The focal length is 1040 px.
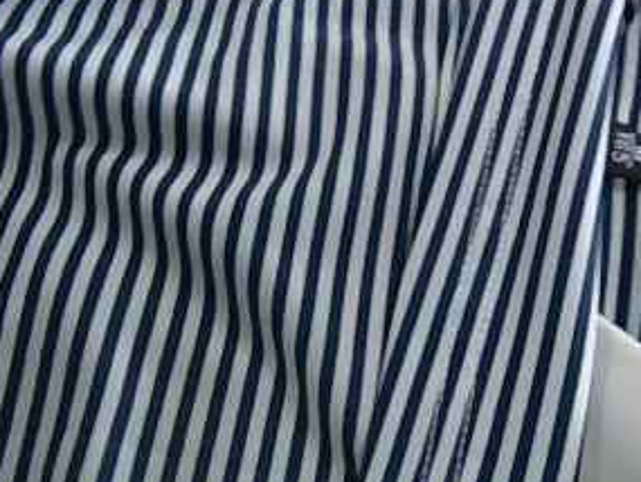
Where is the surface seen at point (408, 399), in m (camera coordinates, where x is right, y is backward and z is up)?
(0.018, -0.216, -0.033)

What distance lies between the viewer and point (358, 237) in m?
0.24

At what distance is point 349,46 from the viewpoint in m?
0.26

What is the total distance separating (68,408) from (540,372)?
0.10 metres

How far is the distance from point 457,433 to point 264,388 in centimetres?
4.3

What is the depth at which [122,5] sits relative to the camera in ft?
0.88

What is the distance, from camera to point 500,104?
25.1cm

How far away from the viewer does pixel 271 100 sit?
25.4 cm

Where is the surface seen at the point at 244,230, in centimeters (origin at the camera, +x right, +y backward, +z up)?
(-1.7, -23.6, 0.2)

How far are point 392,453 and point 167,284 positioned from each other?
6.4 centimetres

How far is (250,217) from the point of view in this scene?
0.779ft

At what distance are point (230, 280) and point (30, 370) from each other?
46 millimetres

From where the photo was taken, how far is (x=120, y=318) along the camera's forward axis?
0.750 ft

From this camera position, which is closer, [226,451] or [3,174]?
[226,451]

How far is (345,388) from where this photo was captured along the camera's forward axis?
22.0 centimetres

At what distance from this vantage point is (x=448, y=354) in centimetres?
22.0

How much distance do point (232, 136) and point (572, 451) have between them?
0.354ft

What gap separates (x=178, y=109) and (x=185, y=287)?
0.142 ft

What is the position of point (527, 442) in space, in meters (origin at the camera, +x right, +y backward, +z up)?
(0.042, -0.205, -0.041)
